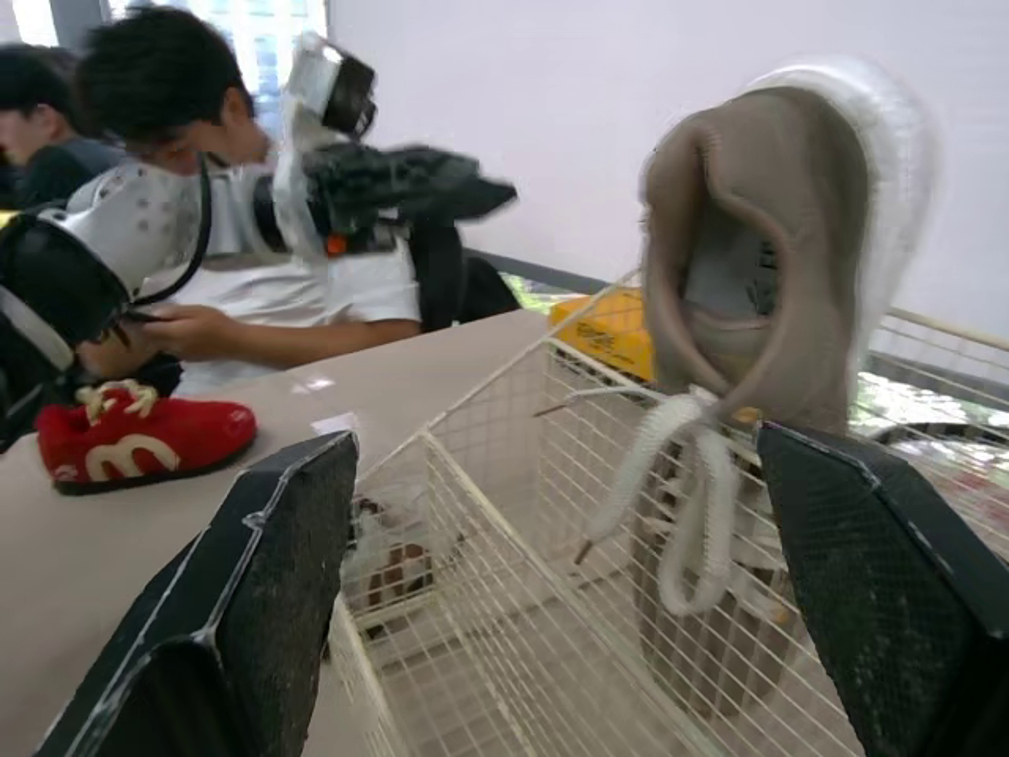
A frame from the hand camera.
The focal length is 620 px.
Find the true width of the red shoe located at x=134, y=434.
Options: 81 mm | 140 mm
81 mm
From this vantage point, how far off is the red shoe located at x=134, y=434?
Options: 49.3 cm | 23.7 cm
49.3 cm
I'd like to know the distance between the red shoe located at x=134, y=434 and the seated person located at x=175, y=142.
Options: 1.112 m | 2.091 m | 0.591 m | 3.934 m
0.591 m
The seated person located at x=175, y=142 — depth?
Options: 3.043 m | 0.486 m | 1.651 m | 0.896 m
0.896 m
